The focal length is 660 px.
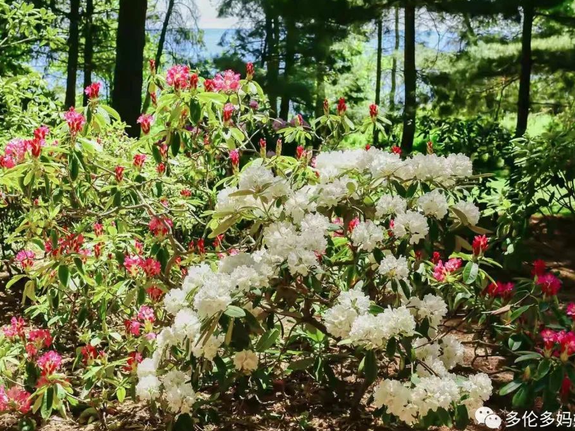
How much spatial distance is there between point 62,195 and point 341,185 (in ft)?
4.36

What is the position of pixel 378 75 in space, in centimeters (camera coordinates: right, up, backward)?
(192, 293, -1392)

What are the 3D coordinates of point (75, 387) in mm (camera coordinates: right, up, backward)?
(-1065, -864, -3360)

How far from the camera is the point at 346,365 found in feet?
11.5

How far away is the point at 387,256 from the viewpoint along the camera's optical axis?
240 centimetres

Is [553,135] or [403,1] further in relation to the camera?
[403,1]

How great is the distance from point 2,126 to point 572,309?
4.27 m

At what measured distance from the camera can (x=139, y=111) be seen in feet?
20.8

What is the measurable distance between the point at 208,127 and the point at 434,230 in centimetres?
132

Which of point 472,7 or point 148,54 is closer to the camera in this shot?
point 472,7

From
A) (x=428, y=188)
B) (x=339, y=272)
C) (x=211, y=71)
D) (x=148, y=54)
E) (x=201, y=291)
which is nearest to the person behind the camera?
(x=201, y=291)

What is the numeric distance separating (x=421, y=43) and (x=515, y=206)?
669 centimetres

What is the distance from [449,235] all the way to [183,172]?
195 cm

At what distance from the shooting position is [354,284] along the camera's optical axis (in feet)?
8.62

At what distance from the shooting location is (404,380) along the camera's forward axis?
109 inches

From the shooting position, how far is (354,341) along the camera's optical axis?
2068 mm

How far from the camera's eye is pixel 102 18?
12792 mm

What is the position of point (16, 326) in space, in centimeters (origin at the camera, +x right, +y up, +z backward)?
(-114, -47, -281)

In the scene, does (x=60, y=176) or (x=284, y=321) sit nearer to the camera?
(x=60, y=176)

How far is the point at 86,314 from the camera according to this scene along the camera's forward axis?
3.22 meters

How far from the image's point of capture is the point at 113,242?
318 centimetres

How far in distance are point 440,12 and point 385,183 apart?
22.1 feet

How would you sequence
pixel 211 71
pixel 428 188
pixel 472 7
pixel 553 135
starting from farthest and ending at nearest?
pixel 211 71
pixel 472 7
pixel 553 135
pixel 428 188
